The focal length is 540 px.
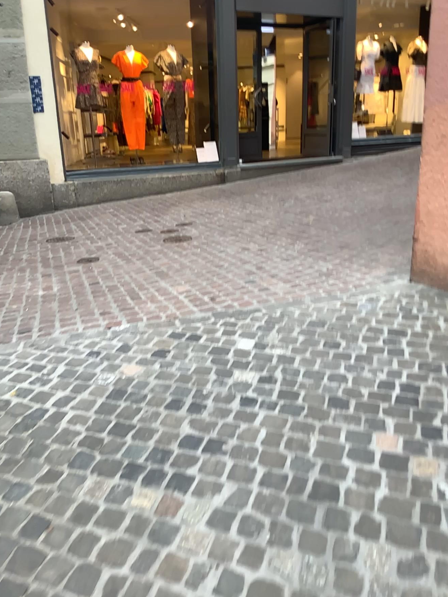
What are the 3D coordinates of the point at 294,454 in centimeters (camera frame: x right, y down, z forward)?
(26, 57, 198)

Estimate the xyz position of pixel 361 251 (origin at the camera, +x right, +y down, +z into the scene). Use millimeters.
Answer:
(1055, -361, 4137)

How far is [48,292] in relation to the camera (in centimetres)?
380

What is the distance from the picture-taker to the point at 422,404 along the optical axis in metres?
2.22

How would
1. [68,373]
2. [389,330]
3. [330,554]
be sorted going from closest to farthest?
1. [330,554]
2. [68,373]
3. [389,330]

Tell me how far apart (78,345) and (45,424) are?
696mm

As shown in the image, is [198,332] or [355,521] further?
[198,332]

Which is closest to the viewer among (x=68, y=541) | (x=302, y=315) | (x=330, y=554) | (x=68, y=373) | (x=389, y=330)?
(x=330, y=554)

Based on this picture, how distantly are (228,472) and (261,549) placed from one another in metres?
0.34

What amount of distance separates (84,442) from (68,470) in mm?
149

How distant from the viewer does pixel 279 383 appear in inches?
95.3

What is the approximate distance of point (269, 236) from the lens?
15.7 ft

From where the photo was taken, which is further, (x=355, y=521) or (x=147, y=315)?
(x=147, y=315)

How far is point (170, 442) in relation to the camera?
210 centimetres

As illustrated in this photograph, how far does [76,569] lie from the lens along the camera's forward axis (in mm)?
1620

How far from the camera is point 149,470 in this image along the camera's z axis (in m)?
1.97

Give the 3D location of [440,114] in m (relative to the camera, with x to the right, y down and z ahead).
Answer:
(1.24, -1.06, 3.08)

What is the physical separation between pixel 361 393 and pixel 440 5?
2.24 metres

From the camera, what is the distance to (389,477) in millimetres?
1845

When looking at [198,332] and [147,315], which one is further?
[147,315]

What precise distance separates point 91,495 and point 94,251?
3.26 metres

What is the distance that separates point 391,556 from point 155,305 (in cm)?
215

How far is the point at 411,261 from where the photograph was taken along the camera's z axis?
3.56 meters
